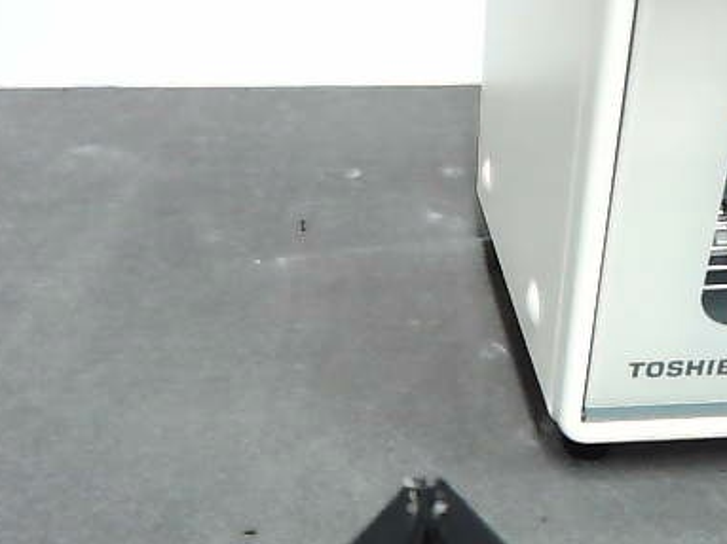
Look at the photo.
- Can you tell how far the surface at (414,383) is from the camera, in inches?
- I'd estimate 13.9 inches.
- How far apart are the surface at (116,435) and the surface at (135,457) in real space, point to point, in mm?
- Around 17 millimeters.
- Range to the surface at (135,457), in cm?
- Estimated at 31.9 centimeters.
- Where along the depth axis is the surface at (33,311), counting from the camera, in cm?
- 41.3 centimeters or so.
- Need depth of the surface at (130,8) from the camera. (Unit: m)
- Roughly 0.690 meters from the viewpoint.
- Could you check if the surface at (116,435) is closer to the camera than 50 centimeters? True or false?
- True
